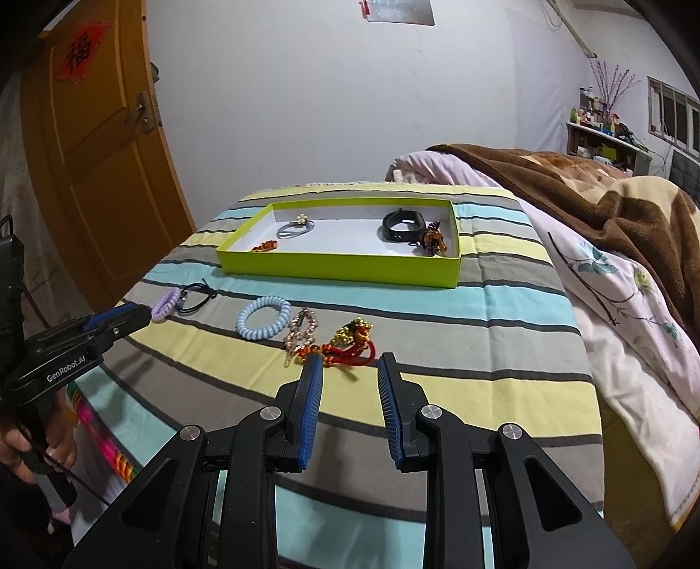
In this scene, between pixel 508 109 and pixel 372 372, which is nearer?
pixel 372 372

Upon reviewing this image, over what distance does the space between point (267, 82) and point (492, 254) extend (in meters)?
1.32

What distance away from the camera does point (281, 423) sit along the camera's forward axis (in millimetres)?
75

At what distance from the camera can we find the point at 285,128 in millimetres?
1133

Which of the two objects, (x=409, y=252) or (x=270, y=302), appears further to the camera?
(x=409, y=252)

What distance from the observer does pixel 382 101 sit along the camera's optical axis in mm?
1133

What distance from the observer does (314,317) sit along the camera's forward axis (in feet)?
0.78

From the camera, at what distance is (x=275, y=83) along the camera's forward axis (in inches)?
38.43

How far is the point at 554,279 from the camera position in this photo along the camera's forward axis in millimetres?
229

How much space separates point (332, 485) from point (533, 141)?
7.282 feet

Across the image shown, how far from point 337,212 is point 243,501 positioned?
0.38 meters

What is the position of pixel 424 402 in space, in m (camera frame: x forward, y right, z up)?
(0.086, 0.026, -0.037)

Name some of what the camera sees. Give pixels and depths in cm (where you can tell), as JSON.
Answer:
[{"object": "lime-green tray", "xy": [341, 267], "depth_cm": 26.3}, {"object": "brown blanket", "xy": [591, 197]}, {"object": "orange door", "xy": [92, 153]}, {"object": "red-and-gold tassel charm", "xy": [352, 346], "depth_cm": 19.2}, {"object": "blue coil tie", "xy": [264, 323]}, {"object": "beaded bracelet", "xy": [302, 328]}]

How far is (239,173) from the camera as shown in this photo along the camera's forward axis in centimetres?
122.6

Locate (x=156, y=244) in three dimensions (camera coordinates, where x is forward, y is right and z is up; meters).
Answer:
(1.017, -0.901, 0.231)

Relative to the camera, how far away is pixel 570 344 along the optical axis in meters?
0.17

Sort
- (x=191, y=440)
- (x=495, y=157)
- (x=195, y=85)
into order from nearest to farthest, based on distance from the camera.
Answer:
(x=191, y=440) → (x=495, y=157) → (x=195, y=85)

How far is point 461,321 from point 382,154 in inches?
53.43
